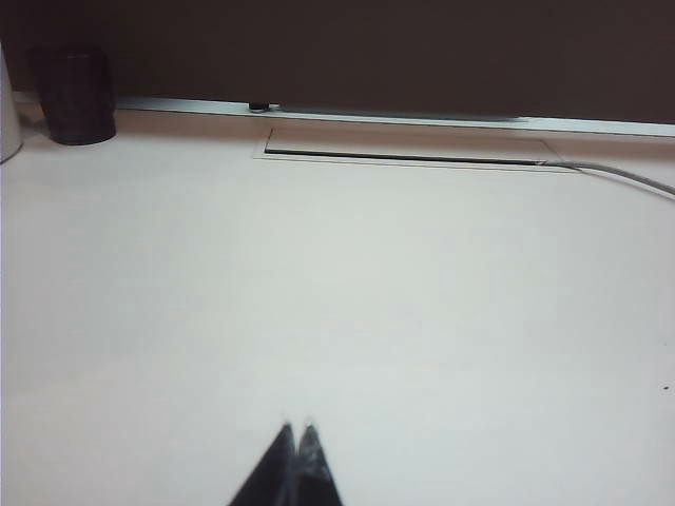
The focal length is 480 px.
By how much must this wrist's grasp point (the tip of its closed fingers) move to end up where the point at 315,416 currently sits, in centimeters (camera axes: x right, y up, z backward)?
(-0.8, -5.3, -17.3)

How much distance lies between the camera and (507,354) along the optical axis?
317 mm

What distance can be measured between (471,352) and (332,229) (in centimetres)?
18.2

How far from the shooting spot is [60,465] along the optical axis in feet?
0.77

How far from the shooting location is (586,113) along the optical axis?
698mm

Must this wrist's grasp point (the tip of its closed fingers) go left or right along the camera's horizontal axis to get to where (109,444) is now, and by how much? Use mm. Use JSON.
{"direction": "left", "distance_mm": 113}

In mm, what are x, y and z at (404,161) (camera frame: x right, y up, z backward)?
(72, 115, -593)

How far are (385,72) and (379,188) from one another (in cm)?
23.3

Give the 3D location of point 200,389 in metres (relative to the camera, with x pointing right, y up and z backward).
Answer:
(-0.085, -0.079, -0.280)

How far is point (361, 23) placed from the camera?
63.2cm

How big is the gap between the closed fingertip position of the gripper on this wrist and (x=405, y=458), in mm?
174

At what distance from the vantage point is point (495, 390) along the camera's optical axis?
291mm

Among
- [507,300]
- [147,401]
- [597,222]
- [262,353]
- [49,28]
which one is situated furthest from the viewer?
[49,28]

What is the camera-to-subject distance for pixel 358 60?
660mm

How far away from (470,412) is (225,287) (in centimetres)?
19.7

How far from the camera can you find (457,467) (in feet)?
0.81

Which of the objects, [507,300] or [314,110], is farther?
[314,110]

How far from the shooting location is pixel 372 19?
628mm

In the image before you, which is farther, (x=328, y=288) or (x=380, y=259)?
(x=380, y=259)

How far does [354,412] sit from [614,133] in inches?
25.85

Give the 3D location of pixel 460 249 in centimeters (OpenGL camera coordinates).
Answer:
(10.1, 0.4, -42.6)

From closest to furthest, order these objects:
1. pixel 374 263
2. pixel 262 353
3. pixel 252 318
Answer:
pixel 262 353, pixel 252 318, pixel 374 263

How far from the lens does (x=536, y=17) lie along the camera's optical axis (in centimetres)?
62.2

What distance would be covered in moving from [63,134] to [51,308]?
13.25 inches

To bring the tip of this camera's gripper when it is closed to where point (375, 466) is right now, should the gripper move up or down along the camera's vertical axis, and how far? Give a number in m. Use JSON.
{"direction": "down", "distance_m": 0.070}

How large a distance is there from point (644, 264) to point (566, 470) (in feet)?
0.82

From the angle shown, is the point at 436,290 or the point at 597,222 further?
the point at 597,222
